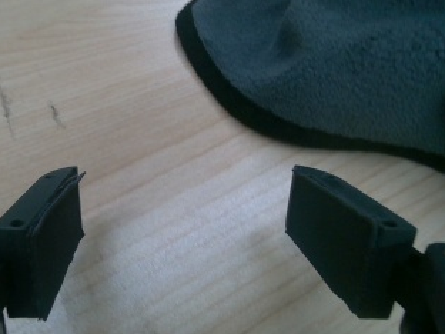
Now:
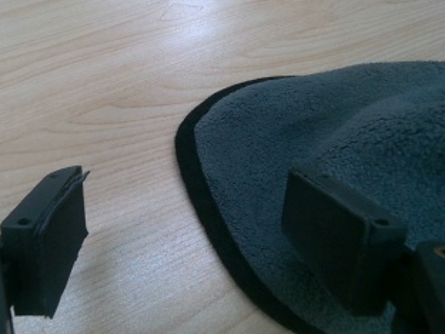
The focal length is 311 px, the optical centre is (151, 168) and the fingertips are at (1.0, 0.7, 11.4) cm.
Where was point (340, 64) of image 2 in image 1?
out of view
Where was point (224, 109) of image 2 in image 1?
out of view
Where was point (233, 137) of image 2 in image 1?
[225, 13]
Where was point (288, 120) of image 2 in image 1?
[272, 2]
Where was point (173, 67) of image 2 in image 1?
out of view
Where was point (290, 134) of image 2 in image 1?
[274, 14]
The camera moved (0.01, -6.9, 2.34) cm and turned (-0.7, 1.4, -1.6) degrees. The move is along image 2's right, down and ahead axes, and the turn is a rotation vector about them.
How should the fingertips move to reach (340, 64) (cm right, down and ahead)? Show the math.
Same point in image 1: out of view, so can't triangulate
Depth by eye ≈ 17.8 cm
Right of the camera = (x − centre x) × depth / focal length = (340 − 151) × 17.8 / 311 = 10.8 cm
Down from the camera = (y − centre y) × depth / focal length = (64 − 168) × 17.8 / 311 = -6.0 cm
From the fingertips = (right, down, depth) − fingertips = (10.8, -6.0, 17.8) − (1.0, 0.7, 11.4) = (9.8, -6.7, 6.4) cm
Between the fingers? no
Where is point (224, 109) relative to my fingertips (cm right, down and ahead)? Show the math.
Same point in image 1: out of view, so can't triangulate
Depth by eye ≈ 15.3 cm
Right of the camera = (x − centre x) × depth / focal length = (224 − 151) × 15.3 / 311 = 3.6 cm
Down from the camera = (y − centre y) × depth / focal length = (109 − 168) × 15.3 / 311 = -2.9 cm
From the fingertips = (right, down, depth) − fingertips = (3.6, -2.9, 15.3) − (1.0, 0.7, 11.4) = (2.6, -3.6, 3.9) cm
Between the fingers? no
